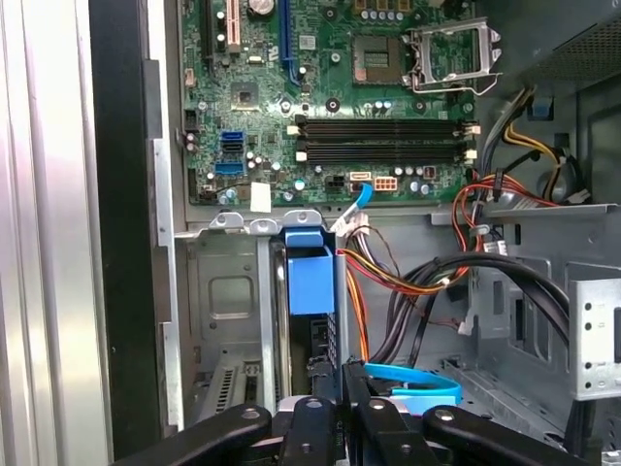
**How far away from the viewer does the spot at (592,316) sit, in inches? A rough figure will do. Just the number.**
8

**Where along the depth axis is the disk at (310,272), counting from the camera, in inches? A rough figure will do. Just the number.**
7

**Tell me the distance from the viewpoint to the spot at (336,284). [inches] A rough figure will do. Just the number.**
7

